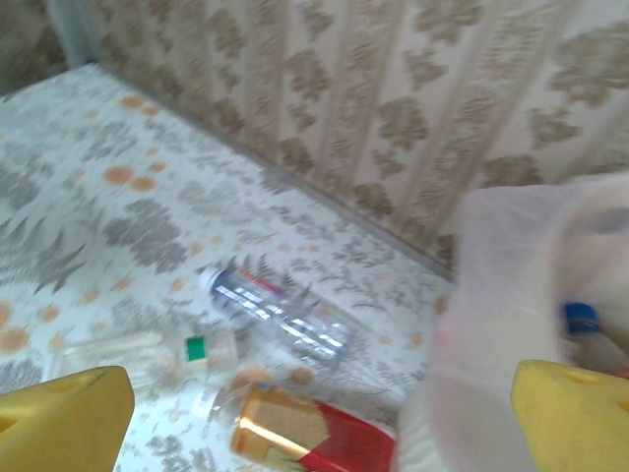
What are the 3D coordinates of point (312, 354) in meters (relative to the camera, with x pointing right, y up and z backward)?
(-0.002, -0.134, -0.436)

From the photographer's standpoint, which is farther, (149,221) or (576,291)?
(149,221)

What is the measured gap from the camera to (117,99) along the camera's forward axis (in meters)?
0.663

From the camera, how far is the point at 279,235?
533mm

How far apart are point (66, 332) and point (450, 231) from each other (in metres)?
0.477

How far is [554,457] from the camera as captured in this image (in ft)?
0.259

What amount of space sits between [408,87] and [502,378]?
14.16 inches

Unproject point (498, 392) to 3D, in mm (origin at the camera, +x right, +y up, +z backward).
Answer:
(74, -63, -152)

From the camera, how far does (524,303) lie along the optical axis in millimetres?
156

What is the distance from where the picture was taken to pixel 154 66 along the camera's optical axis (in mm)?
679

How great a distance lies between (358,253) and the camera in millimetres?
533

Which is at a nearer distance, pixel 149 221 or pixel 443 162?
pixel 443 162

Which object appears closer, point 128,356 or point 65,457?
point 65,457

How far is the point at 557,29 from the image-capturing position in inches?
12.64

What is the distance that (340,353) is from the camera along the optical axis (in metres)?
0.439

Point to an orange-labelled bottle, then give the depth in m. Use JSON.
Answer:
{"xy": [309, 433], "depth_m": 0.326}

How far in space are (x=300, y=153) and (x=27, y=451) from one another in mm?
558

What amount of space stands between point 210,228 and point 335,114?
0.228 meters
